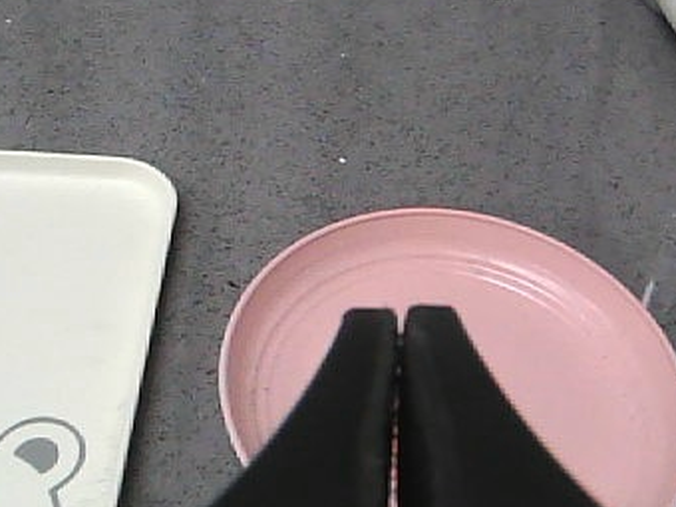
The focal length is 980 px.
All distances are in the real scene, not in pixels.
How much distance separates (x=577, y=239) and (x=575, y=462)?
5.80 inches

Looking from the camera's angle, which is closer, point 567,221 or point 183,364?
point 183,364

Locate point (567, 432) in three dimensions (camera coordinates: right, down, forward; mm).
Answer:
(98, 76, 427)

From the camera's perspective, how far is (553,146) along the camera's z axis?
23.10 inches

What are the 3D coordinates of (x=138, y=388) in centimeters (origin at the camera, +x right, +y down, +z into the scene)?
(-8.0, 5.4, 41.6)

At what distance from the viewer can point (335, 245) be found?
1.557 feet

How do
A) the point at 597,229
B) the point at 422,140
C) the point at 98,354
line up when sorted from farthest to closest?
the point at 422,140 > the point at 597,229 > the point at 98,354

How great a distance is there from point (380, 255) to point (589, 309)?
10.3cm

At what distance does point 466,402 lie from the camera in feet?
0.308

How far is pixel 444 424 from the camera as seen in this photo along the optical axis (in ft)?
0.296

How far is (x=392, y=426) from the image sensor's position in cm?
9.3

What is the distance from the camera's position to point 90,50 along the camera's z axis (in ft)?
2.041

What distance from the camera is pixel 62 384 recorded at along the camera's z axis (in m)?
0.429

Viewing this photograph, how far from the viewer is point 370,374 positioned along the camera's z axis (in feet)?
0.326

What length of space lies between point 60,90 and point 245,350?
0.244 m

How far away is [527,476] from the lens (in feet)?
0.269

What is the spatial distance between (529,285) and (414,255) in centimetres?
5.8

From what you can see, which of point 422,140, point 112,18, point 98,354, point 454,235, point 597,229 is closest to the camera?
point 98,354

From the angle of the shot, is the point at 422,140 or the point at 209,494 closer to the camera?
the point at 209,494

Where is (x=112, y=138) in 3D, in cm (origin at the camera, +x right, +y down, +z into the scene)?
(-12.6, -6.5, 55.8)

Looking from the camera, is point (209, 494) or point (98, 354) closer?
point (209, 494)

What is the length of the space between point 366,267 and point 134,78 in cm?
21.8

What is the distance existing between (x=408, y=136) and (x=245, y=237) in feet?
0.431
